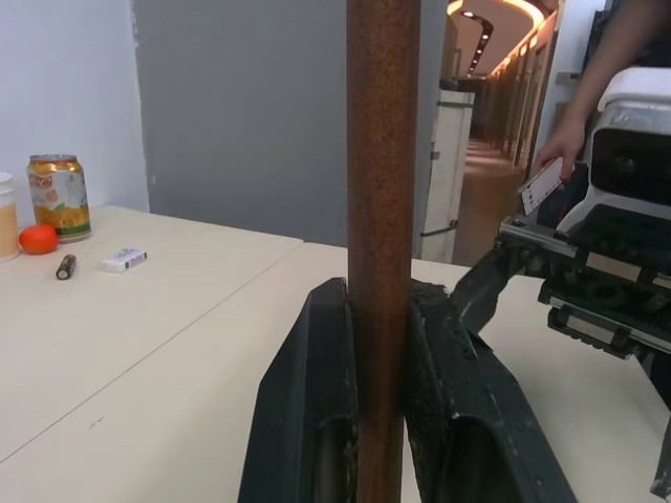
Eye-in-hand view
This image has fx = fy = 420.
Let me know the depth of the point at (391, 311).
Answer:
78 millimeters
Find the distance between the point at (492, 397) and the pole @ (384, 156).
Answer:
43 millimeters
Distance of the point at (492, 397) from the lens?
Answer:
61 millimeters
